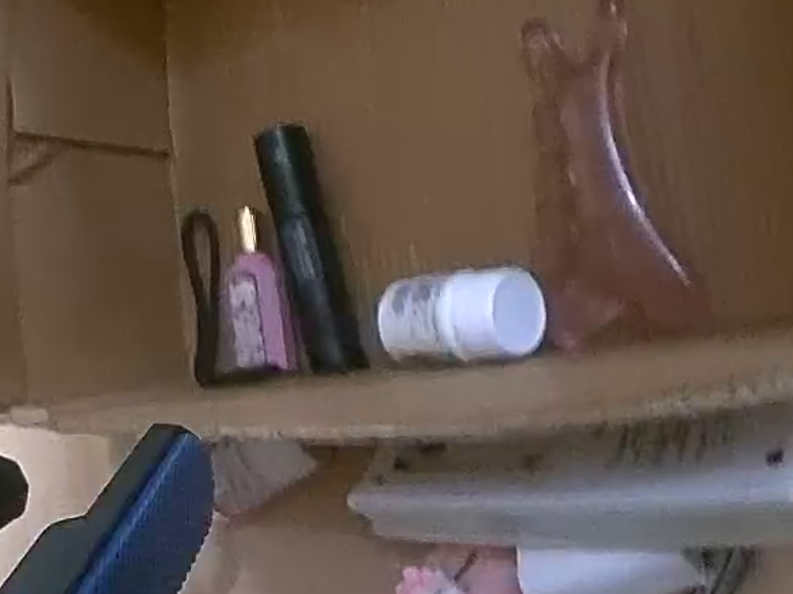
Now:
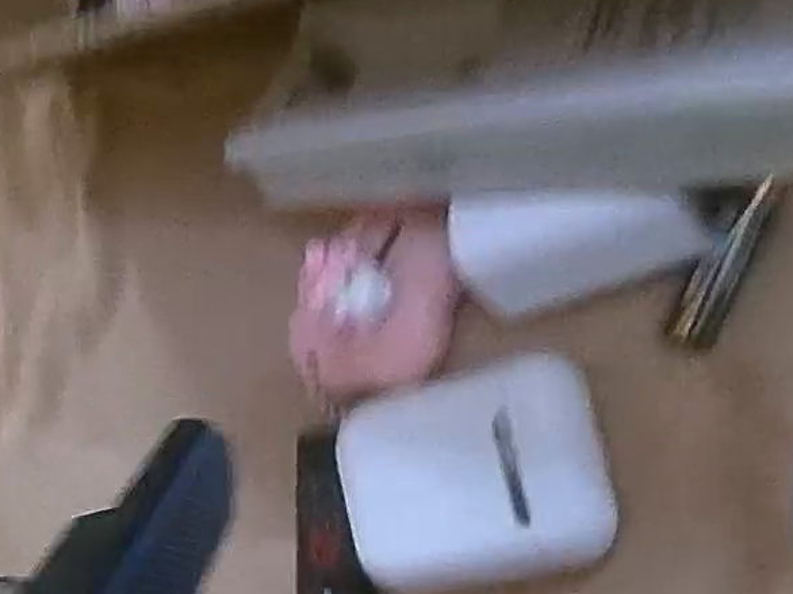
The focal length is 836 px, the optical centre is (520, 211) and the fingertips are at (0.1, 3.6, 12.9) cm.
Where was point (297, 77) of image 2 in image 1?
[399, 446]
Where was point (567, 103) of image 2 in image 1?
[602, 499]
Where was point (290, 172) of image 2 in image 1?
[395, 519]
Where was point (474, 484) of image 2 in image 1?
out of view
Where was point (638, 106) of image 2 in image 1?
[651, 506]
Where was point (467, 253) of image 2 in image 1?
[527, 585]
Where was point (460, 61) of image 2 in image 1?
[526, 456]
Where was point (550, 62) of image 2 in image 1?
[591, 466]
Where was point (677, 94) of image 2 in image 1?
[678, 499]
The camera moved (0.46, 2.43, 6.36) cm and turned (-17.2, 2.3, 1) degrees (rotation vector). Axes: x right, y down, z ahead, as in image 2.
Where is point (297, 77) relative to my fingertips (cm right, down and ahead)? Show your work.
Match in image 1: (399, 446)
Lens distortion: too large to triangulate
Depth: about 16.7 cm
Right of the camera: about -4.6 cm
Down from the camera: about -2.8 cm
Offset = (right, down, depth) - fingertips = (-4.6, -2.8, 16.7) - (0.1, 3.6, 12.9) = (-4.7, -6.4, 3.8) cm
If I closed now, would that point be between the fingertips? no
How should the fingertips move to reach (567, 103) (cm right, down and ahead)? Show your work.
Match in image 1: (602, 499)
Lens distortion: too large to triangulate
Depth: about 12.4 cm
Right of the camera = (x - centre x) * depth / focal length = (567 - 520) * 12.4 / 836 = 0.7 cm
Down from the camera = (y - centre y) * depth / focal length = (103 - 211) * 12.4 / 836 = -1.6 cm
Offset = (right, down, depth) - fingertips = (0.7, -1.6, 12.4) - (0.1, 3.6, 12.9) = (0.6, -5.2, -0.5) cm
If I closed now, would that point be between the fingertips? no
